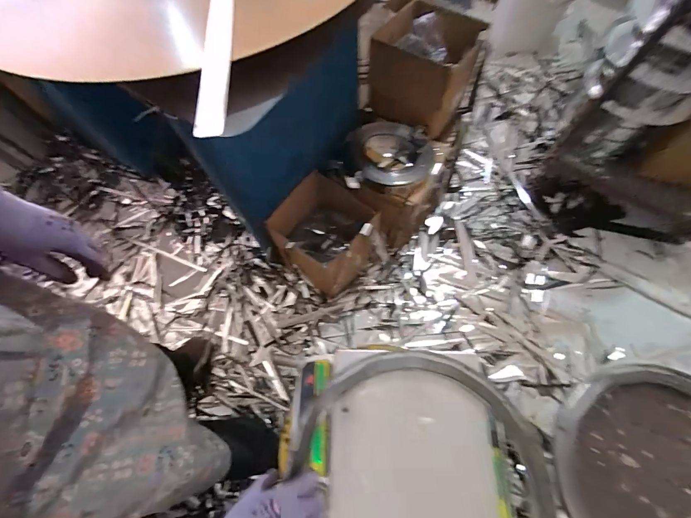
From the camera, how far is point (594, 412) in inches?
22.58

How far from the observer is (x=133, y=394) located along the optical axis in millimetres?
513

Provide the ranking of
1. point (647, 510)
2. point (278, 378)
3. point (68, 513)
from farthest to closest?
point (278, 378)
point (647, 510)
point (68, 513)

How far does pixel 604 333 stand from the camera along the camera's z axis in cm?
104.9

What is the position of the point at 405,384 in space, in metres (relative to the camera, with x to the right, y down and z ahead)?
(0.094, 0.196, 0.501)

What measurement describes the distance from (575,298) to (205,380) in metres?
1.25

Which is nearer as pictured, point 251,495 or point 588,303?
point 251,495

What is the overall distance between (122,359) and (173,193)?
3.056ft

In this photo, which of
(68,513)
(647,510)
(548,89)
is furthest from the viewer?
(548,89)

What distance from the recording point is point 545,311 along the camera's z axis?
42.02 inches

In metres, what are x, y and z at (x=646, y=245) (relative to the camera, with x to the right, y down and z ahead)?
(1.105, -0.049, 1.174)

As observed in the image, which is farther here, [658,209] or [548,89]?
[548,89]

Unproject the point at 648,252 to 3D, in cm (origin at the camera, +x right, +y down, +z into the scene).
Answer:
(110.0, -2.3, 116.5)

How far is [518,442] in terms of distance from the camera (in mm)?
468

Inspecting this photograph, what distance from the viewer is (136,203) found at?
1282 millimetres

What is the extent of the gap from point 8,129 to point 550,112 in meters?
2.27

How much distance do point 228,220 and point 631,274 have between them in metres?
1.48

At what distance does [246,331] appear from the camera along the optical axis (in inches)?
42.34

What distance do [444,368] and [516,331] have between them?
0.67 meters

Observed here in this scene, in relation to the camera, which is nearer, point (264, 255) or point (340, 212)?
point (340, 212)

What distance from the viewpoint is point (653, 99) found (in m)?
0.89

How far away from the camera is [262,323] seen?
108.2 cm

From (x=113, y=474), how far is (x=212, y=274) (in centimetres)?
77.8
